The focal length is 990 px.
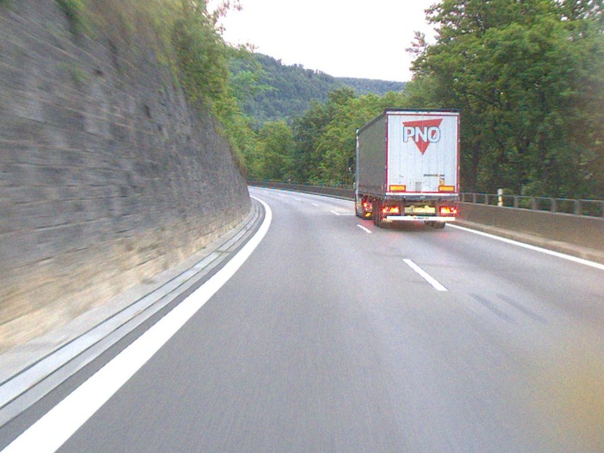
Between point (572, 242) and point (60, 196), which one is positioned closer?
point (60, 196)

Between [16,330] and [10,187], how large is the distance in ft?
4.91

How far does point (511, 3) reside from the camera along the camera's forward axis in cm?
6526

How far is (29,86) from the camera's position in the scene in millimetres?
10990

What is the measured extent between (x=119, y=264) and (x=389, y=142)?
19574mm

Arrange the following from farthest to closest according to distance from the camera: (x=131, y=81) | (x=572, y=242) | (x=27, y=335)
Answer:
1. (x=572, y=242)
2. (x=131, y=81)
3. (x=27, y=335)

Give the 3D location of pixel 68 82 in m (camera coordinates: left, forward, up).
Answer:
(3.07, 13.06, 1.81)

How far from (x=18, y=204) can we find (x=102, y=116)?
199 inches

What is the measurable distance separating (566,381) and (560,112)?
133ft

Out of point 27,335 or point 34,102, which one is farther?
point 34,102

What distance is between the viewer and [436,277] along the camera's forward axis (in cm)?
1685

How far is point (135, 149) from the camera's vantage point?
1671cm

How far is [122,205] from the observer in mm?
14658

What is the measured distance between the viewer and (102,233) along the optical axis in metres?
13.0

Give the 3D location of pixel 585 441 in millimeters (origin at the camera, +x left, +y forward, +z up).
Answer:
(-1725, 5990, -1245)

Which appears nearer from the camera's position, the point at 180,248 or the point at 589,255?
the point at 180,248

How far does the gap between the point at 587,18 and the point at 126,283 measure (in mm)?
51778

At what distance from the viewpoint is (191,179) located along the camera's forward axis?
23509mm

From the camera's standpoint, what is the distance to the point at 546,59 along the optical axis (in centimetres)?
4812

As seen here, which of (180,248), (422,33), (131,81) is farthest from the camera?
(422,33)

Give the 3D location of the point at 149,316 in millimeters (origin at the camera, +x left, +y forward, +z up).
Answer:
(1762, 11579, -993)

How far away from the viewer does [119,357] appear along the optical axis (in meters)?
8.82

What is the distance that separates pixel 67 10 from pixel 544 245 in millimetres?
15539
